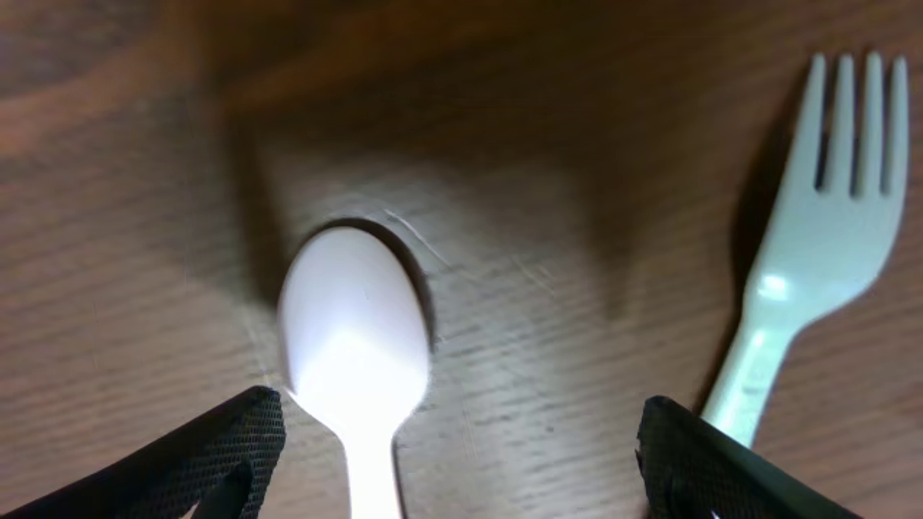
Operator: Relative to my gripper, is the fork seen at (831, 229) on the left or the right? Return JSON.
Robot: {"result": "right"}
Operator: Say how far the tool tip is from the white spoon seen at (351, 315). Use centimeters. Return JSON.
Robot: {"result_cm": 3.2}
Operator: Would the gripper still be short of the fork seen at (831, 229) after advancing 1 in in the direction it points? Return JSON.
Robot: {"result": false}
